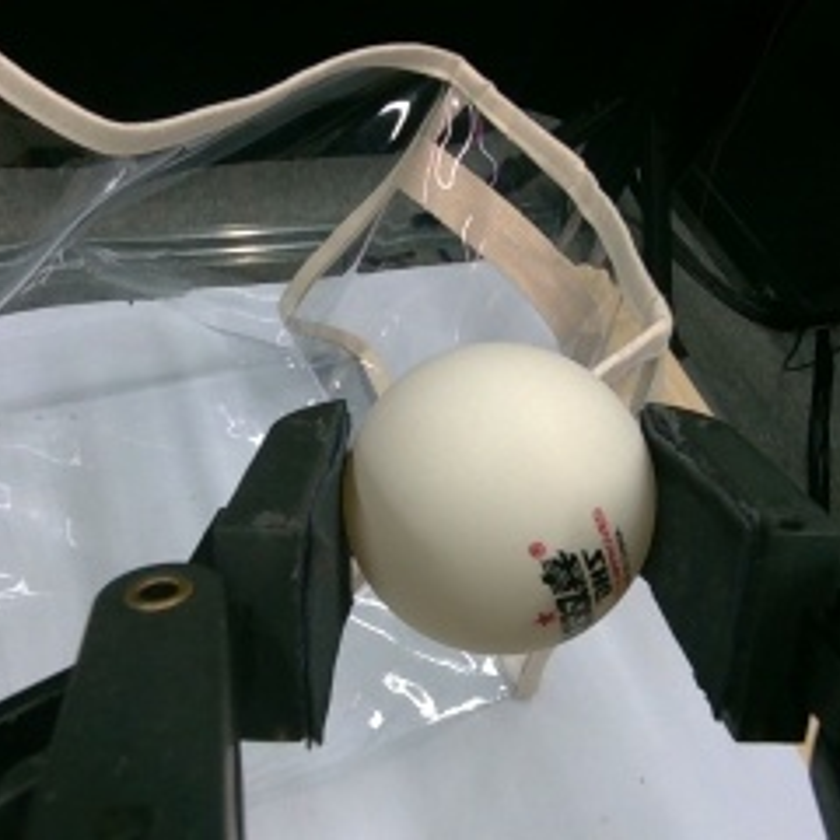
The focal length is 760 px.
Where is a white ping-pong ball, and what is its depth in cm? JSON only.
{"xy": [498, 491], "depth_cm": 8.2}
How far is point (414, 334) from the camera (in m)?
0.452
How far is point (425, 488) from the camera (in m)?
0.084
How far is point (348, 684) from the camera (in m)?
0.331
